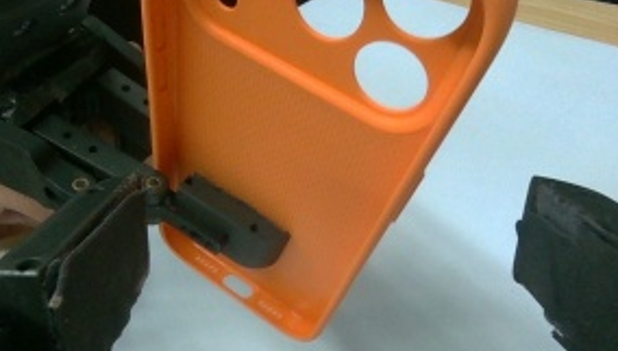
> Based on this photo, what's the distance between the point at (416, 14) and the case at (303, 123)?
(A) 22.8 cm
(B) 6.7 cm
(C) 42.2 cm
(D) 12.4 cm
C
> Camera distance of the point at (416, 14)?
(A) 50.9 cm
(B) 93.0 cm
A
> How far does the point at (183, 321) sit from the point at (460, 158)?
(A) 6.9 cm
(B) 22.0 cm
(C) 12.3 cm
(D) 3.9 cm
B
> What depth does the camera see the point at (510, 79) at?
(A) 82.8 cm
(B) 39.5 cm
B
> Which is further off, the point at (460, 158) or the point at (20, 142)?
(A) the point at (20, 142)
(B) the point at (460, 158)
B
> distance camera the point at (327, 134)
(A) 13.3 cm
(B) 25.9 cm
A
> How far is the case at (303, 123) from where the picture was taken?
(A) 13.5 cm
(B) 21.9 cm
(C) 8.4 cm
A
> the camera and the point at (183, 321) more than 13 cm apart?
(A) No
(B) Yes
B
